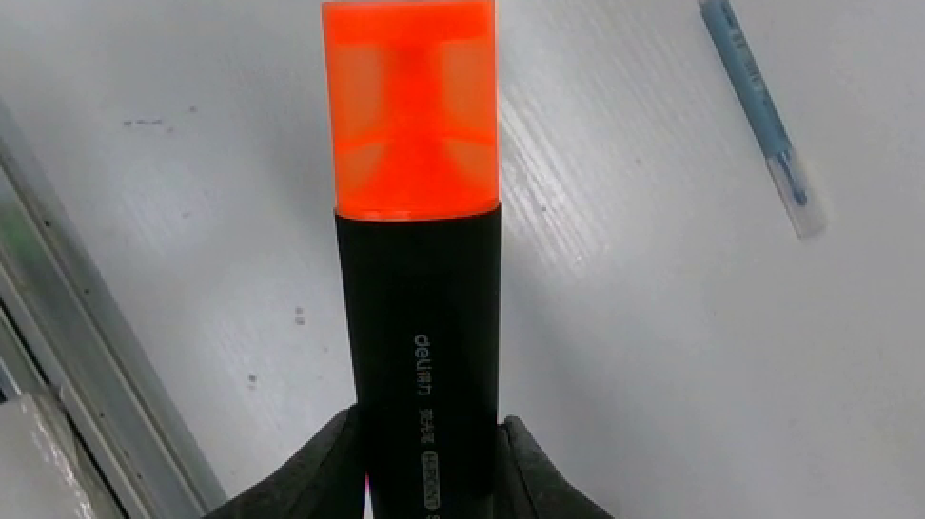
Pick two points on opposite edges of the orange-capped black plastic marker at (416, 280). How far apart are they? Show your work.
Actual span ≈ 2.5 cm
Opposite edges: (345, 282), (497, 278)
Span in the image = √((497 - 345)² + (282 - 278)²) = 152 px
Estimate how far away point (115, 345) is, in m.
0.39
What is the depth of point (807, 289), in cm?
34.0
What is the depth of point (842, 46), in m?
0.33
